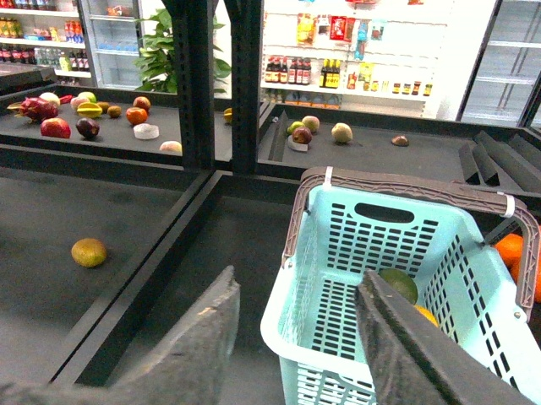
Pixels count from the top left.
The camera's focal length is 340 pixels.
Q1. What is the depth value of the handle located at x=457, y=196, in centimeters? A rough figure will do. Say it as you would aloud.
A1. Forty centimetres.

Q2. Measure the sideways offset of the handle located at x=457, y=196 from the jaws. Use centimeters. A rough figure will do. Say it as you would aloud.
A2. Right: twenty-one centimetres.

